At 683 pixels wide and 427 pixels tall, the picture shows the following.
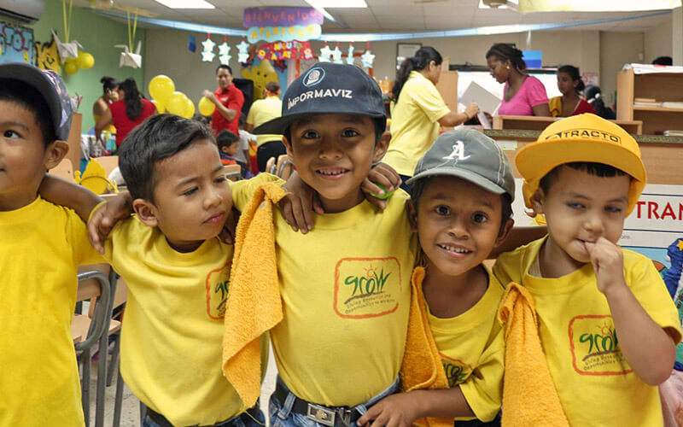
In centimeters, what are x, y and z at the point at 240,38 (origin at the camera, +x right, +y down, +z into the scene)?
(-204, -353, 1176)

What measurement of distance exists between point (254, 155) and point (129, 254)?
656 centimetres

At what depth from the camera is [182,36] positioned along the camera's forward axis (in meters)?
11.9

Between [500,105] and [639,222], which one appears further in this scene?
[500,105]

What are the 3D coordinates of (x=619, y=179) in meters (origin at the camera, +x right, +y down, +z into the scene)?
(0.51, -0.06, 1.08)

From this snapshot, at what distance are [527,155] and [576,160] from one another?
0.30ft

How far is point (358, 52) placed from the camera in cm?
1054

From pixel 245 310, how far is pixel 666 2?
12.1ft

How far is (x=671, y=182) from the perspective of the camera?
205 cm

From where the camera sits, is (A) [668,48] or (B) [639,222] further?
(A) [668,48]

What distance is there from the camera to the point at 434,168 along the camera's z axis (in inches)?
44.0

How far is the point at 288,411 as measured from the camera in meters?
1.20

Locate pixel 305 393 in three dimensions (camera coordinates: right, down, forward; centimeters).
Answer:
(-7, 36, 118)

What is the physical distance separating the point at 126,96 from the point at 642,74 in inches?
179

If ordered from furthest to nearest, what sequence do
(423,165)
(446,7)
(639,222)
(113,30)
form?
(113,30), (446,7), (639,222), (423,165)

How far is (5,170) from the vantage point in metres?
1.14

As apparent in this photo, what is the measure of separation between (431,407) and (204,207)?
0.61m

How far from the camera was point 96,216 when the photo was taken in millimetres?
1236

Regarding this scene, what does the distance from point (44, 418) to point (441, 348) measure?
831 mm

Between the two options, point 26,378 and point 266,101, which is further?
point 266,101

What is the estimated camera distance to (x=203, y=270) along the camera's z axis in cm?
122

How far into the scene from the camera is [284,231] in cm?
122

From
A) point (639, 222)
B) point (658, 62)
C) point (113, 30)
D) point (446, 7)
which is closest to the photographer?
point (639, 222)
